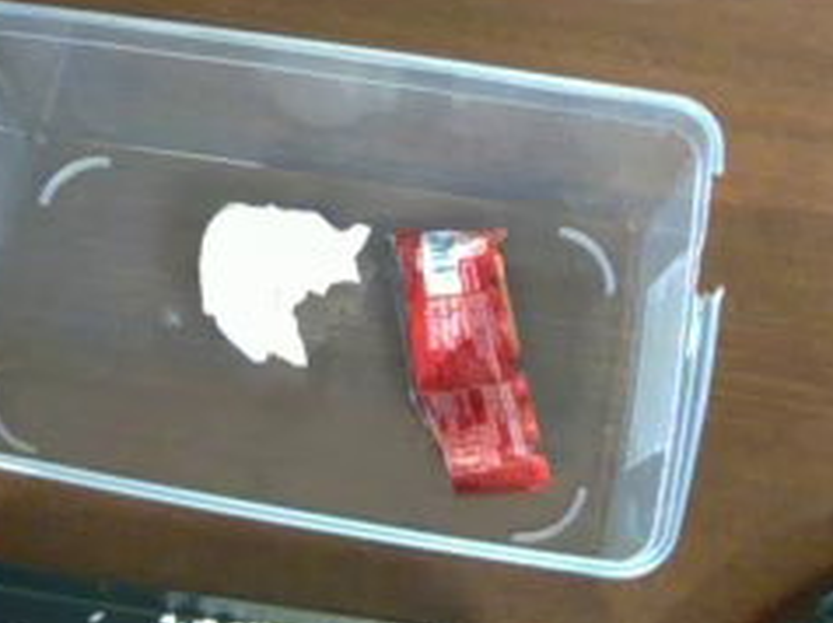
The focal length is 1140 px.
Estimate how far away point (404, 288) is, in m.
0.523
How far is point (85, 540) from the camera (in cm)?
50.4
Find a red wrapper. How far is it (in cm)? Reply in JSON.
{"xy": [467, 362], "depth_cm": 49.9}
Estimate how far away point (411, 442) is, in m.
0.505
